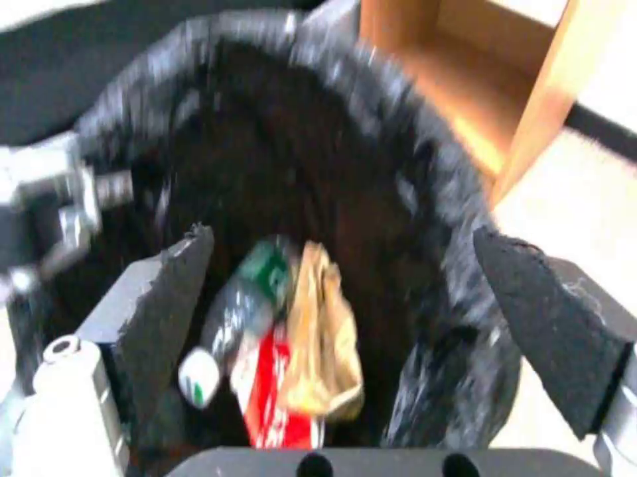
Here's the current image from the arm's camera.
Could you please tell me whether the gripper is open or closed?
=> It is open.
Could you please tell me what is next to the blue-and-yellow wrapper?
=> The wrapper is actually red and white, and a crumpled tan wrapper and a bottle are next to it.
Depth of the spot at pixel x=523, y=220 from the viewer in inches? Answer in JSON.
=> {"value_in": 25.9}
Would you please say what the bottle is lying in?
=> A bin with a black liner
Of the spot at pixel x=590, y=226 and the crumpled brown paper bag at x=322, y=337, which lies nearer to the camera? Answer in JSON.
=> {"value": "crumpled brown paper bag at x=322, y=337"}
